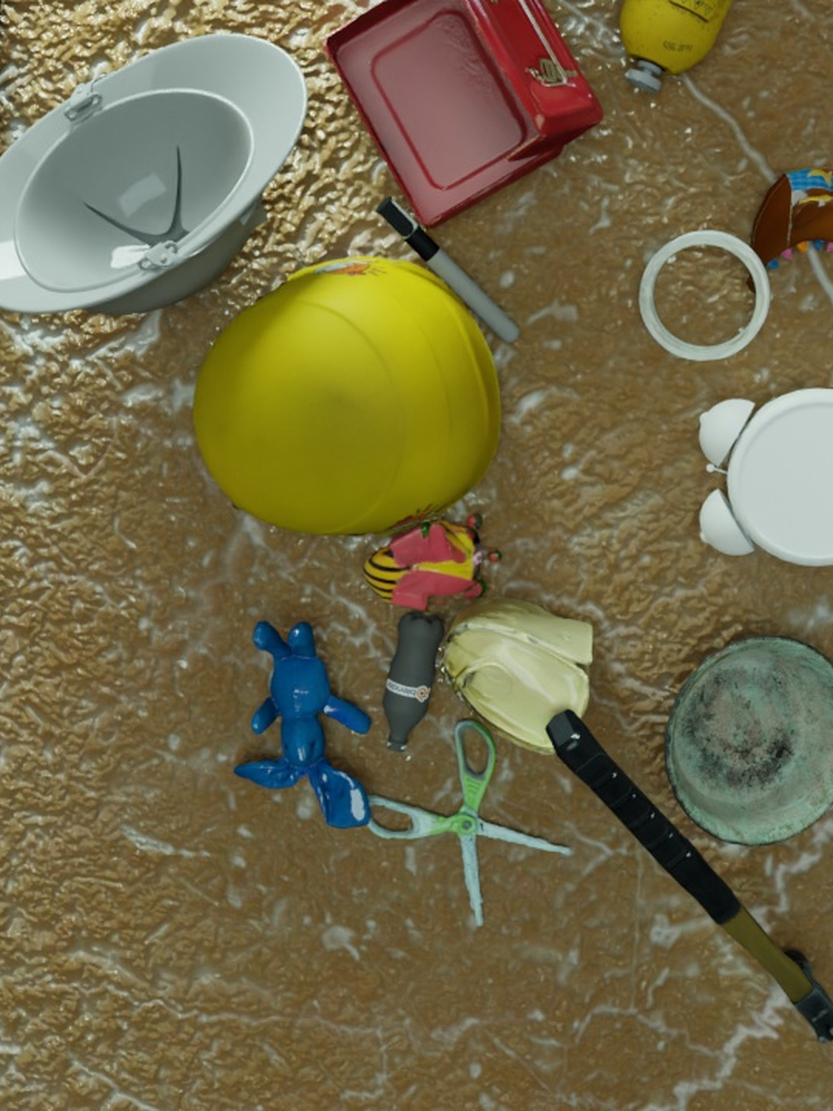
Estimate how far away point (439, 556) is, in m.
1.050
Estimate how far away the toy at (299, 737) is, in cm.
109.7
